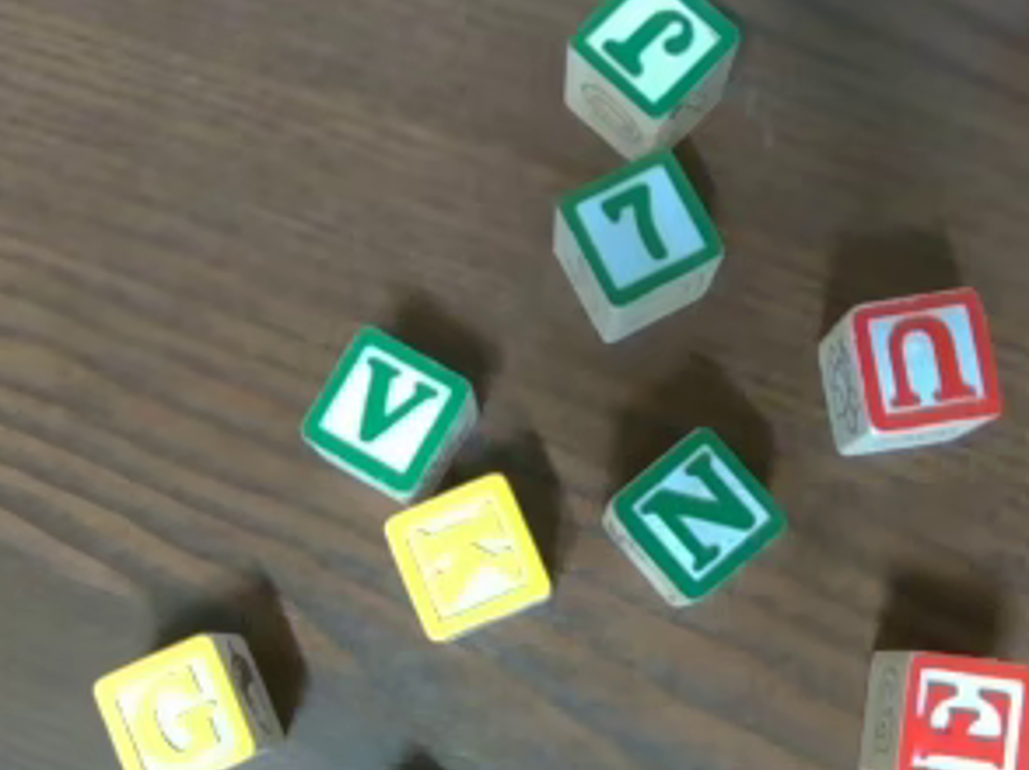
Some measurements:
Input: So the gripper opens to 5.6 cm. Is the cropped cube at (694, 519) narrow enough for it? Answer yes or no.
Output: yes
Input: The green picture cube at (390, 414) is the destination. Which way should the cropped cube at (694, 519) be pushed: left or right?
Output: left
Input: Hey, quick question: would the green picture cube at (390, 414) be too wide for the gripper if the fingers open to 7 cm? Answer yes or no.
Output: no
